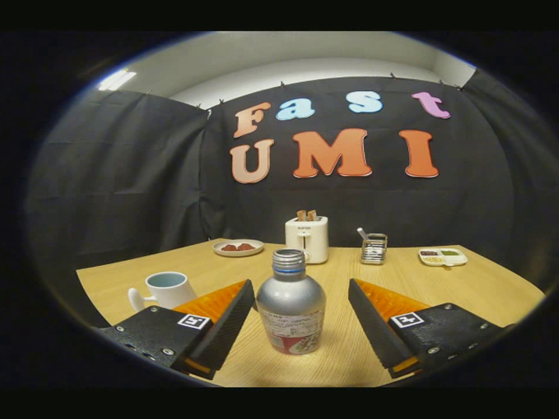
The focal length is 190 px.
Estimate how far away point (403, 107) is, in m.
0.643
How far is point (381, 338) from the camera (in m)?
0.070
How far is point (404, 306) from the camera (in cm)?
9.0
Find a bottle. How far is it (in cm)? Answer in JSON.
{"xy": [291, 302], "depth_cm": 14.6}
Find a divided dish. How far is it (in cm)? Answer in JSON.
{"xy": [442, 256], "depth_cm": 44.5}
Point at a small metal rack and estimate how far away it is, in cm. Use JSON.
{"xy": [373, 249], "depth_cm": 52.2}
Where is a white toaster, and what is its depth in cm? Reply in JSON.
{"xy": [306, 238], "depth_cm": 54.5}
